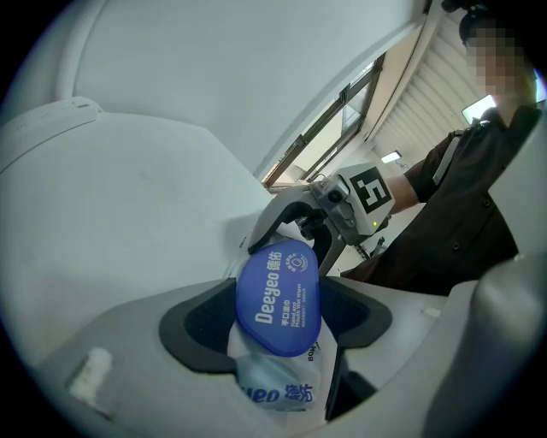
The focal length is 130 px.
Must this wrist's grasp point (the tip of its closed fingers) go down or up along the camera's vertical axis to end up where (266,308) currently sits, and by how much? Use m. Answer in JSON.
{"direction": "down", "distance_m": 0.020}

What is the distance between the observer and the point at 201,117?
1.065 feet

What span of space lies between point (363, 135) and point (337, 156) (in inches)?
42.10

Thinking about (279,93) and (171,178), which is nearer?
(171,178)

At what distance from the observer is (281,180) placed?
7.715 ft

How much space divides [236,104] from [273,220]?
18.60 inches

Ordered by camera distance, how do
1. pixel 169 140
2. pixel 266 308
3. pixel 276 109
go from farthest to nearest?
pixel 276 109 > pixel 169 140 > pixel 266 308

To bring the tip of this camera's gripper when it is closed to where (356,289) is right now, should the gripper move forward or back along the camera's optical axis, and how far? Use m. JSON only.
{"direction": "back", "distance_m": 0.054}

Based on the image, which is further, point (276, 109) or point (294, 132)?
point (294, 132)

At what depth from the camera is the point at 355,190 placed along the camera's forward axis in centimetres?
14.4

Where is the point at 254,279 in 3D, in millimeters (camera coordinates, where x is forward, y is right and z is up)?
(106, -18, -58)

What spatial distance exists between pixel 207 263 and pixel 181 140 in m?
0.274

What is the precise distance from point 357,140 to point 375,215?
14.587 feet

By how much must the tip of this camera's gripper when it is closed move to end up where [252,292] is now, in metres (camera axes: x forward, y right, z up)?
(-0.014, -0.027, -0.013)

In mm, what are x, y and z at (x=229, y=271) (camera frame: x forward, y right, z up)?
(126, -48, -62)

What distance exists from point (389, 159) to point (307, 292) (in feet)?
14.825

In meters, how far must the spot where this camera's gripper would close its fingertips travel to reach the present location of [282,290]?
0.017

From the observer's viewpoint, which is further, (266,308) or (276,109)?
(276,109)

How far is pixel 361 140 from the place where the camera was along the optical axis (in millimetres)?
3161

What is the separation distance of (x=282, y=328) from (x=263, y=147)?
0.779 metres

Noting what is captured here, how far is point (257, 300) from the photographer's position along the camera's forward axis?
3.59 inches

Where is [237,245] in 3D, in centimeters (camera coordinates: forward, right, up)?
(15.6, -4.8, -4.1)

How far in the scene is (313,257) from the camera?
0.368 ft

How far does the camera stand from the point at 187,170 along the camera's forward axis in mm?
183

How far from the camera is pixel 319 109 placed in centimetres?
62.5

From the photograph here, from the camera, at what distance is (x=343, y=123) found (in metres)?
1.981

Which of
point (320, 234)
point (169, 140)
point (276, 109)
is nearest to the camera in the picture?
point (320, 234)
